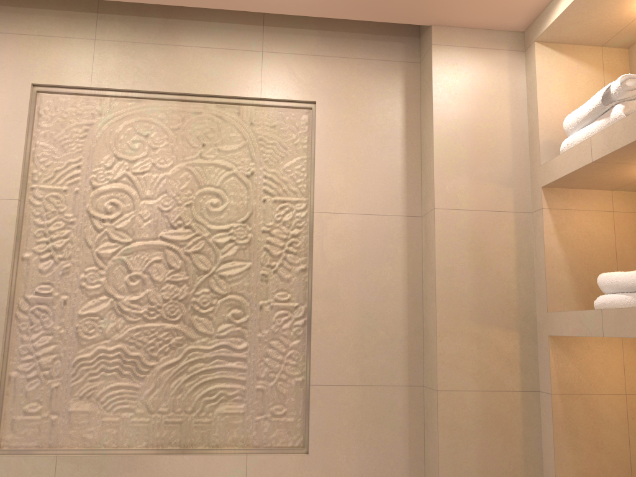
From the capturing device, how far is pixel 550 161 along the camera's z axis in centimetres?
192

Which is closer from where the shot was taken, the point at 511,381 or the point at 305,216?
the point at 511,381

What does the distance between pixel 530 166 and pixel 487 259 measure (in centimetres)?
39

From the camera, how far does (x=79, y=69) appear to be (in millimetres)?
2087

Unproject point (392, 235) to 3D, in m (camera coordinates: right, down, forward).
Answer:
(0.29, -0.01, 2.12)

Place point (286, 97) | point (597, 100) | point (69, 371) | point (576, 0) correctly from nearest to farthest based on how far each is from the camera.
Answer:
point (597, 100)
point (576, 0)
point (69, 371)
point (286, 97)

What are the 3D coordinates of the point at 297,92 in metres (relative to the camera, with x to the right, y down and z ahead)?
(-0.08, -0.58, 2.17)

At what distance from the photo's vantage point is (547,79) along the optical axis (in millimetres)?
2043

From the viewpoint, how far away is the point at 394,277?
6.86 feet

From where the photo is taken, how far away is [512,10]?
201 cm

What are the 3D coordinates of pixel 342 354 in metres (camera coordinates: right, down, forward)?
(0.09, 0.43, 2.02)

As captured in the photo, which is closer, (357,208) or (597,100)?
(597,100)

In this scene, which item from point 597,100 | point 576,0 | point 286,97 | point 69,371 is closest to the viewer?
point 597,100

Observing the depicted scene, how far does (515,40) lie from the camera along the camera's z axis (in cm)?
214

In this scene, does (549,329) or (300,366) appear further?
(300,366)

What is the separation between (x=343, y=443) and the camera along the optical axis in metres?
1.97

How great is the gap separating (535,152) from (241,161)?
110 centimetres

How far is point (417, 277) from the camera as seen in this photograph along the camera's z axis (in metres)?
2.10

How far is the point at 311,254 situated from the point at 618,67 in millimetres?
1360

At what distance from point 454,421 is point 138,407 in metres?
1.10

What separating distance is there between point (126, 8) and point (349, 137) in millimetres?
1004

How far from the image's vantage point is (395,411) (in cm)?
201

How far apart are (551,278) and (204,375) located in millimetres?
1278
